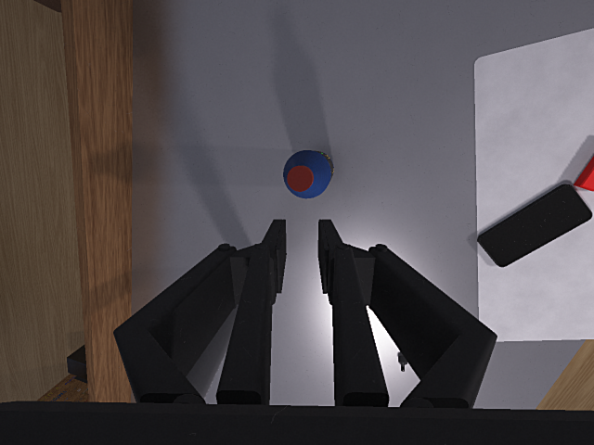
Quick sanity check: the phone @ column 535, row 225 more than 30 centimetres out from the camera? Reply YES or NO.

YES

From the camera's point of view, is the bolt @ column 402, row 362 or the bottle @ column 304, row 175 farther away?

bolt

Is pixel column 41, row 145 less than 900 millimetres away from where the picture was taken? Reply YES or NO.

NO

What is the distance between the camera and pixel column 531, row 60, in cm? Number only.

35

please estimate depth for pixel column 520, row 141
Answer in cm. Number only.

38

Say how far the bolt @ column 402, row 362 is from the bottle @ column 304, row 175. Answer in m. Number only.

0.47

